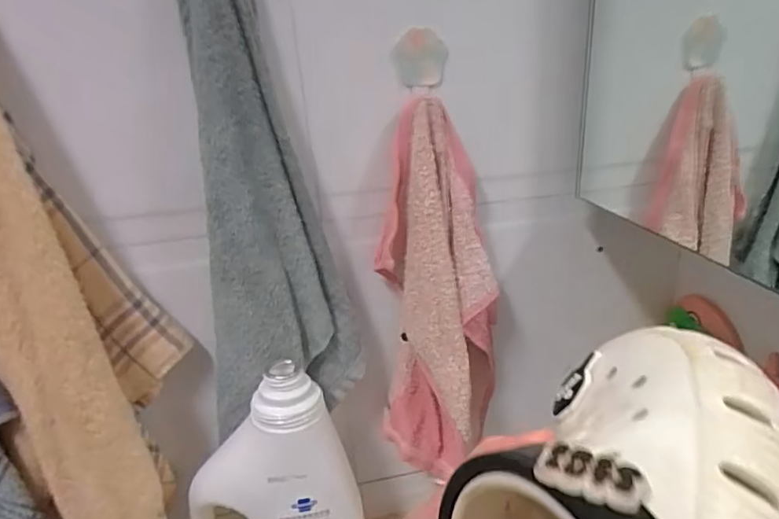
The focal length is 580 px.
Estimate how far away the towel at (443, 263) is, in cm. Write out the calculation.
Endpoints: (423, 94), (445, 478)
Real span ≈ 35.3 cm
Span in pixels = sqrt((445 - 423)^2 + (478 - 94)^2) = 385 px
Depth = focal length * real span / span in pixels = 580 * 35.3 / 385 = 53.2 cm
